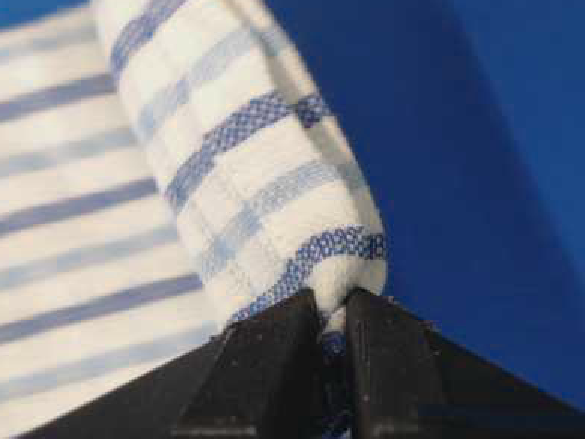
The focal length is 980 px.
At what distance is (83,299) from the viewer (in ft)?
0.787

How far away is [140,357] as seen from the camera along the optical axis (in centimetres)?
23.3

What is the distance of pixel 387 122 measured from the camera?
0.260 m

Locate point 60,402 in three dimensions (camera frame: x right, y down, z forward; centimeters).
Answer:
(-5.5, 4.3, 23.1)

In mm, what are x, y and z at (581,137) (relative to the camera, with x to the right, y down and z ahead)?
(76, -22, 257)

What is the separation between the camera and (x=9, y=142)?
0.256 meters

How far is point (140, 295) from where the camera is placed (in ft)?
0.787

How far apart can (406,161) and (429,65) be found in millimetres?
29

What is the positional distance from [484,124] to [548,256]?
4.0 cm

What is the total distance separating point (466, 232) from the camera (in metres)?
0.248

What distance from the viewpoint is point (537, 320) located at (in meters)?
0.238

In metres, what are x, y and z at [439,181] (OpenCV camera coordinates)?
(0.038, -0.010, 0.254)

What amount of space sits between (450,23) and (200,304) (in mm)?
104

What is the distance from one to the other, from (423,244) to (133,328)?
0.247 ft

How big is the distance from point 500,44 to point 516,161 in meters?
0.035

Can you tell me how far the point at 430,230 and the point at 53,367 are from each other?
0.324ft

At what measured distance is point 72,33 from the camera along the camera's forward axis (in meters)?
0.268

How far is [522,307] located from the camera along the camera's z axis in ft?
0.787
